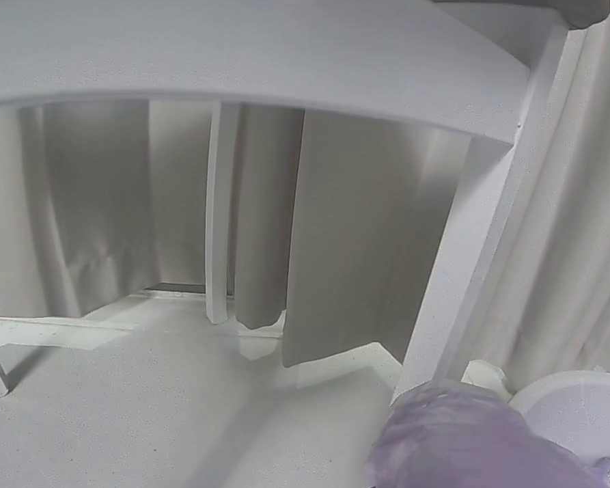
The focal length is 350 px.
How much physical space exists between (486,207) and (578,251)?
304 mm

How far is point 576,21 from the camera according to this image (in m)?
0.124

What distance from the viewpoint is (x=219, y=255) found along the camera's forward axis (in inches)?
20.32

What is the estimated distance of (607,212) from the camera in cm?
33.0

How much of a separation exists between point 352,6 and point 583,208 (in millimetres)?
414

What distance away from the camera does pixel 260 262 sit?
1.577 ft

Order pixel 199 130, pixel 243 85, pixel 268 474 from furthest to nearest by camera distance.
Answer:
pixel 199 130, pixel 268 474, pixel 243 85

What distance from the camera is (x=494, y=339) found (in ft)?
1.528

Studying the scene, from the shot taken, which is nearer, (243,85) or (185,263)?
(243,85)

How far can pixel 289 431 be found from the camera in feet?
1.267

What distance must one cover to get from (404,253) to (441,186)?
0.102 m

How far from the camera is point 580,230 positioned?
34.7 centimetres

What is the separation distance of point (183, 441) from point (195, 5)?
1.370 feet

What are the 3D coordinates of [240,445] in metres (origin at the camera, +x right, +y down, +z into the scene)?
(-0.082, 0.222, 0.364)

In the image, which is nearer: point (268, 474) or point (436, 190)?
point (268, 474)

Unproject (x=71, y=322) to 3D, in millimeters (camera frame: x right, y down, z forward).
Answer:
(-378, 108, 524)

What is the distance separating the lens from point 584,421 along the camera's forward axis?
0.173m

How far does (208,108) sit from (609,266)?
1.913 ft

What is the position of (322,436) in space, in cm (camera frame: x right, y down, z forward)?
(1.3, 22.5, 38.2)

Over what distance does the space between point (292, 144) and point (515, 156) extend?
0.300 m

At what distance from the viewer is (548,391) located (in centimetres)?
16.8

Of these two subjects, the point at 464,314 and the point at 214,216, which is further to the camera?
the point at 214,216

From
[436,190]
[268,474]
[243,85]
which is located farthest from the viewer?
[436,190]
